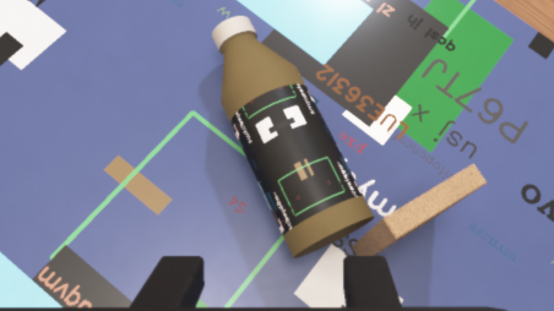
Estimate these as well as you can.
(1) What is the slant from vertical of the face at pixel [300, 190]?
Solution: Approximately 67 degrees
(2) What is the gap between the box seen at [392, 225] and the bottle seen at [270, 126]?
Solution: Approximately 7mm
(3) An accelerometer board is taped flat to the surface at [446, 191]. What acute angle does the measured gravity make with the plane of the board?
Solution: Approximately 90 degrees
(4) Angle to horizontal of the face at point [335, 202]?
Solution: Approximately 8 degrees
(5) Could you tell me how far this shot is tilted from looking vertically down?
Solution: Approximately 18 degrees
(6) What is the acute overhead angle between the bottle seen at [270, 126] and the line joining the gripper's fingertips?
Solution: Approximately 64 degrees
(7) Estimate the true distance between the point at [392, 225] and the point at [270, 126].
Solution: Approximately 104mm
